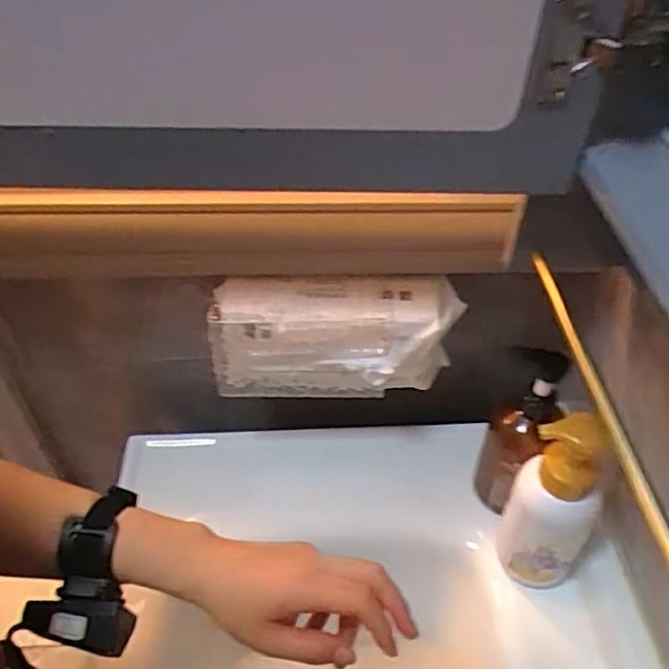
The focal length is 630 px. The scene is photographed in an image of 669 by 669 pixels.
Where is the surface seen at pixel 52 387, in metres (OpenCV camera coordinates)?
(-0.345, 0.065, 0.764)

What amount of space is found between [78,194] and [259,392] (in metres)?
0.254

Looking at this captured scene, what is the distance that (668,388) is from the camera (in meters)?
0.561

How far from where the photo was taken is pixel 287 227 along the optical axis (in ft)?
1.924

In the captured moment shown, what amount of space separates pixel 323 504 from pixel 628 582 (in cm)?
31.4

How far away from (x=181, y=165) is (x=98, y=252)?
0.681 ft

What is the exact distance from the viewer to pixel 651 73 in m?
0.400

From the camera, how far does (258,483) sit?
0.716m

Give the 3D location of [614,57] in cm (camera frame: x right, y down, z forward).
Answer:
(17.3, -17.1, 38.8)

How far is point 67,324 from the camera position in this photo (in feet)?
2.282

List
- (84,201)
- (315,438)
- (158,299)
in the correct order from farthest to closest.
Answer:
1. (315,438)
2. (158,299)
3. (84,201)

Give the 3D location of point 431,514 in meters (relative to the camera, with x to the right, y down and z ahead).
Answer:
(0.104, 0.194, 0.675)

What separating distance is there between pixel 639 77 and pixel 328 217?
10.82 inches

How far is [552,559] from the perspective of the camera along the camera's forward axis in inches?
22.27

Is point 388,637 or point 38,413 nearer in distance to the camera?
point 388,637

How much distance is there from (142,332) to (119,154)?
301 mm

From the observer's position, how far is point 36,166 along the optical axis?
0.448 m

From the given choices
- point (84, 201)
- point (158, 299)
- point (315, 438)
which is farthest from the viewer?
point (315, 438)

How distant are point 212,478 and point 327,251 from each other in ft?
0.994

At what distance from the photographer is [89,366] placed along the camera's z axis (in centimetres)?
74.5

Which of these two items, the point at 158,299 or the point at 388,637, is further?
the point at 158,299

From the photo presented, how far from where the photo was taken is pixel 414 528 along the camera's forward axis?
67.3 centimetres

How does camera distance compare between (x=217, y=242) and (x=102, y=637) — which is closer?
(x=102, y=637)
